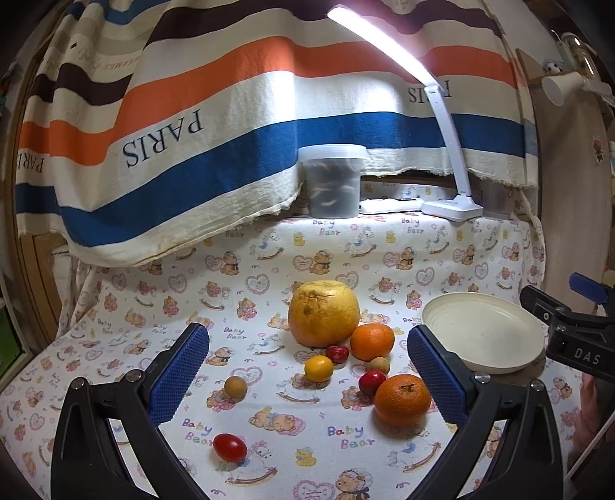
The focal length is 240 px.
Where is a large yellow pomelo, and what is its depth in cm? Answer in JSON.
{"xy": [323, 309], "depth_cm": 25.0}
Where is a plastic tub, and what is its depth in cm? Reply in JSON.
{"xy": [331, 167], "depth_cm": 31.1}
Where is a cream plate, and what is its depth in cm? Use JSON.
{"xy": [494, 335], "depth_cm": 23.8}
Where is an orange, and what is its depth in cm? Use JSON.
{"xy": [372, 340], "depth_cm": 23.3}
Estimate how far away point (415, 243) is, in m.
0.333
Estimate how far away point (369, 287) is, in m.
0.351
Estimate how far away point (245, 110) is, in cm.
25.0
